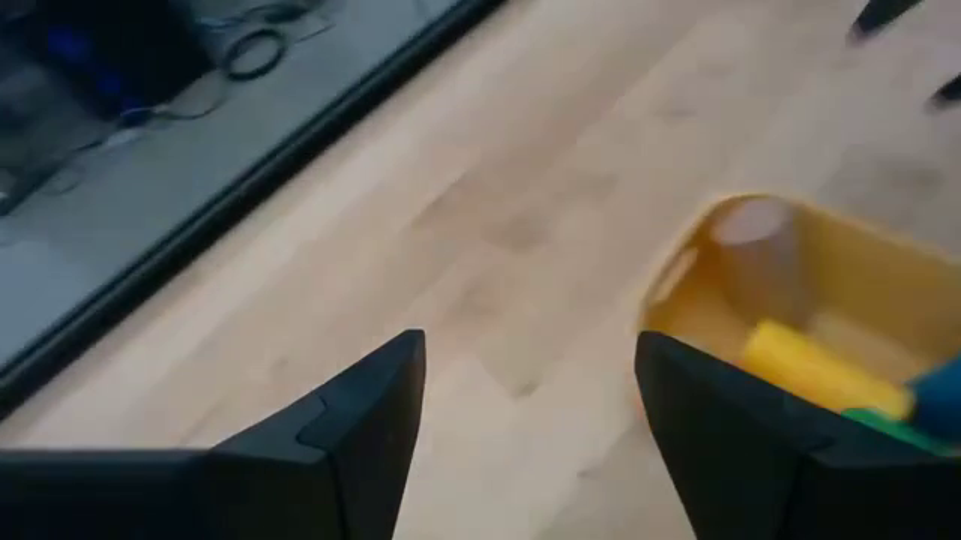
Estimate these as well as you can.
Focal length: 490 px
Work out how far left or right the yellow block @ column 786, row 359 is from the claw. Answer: 119 mm right
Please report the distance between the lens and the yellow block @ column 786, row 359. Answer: 207 mm
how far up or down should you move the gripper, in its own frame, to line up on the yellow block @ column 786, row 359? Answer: 50 mm down
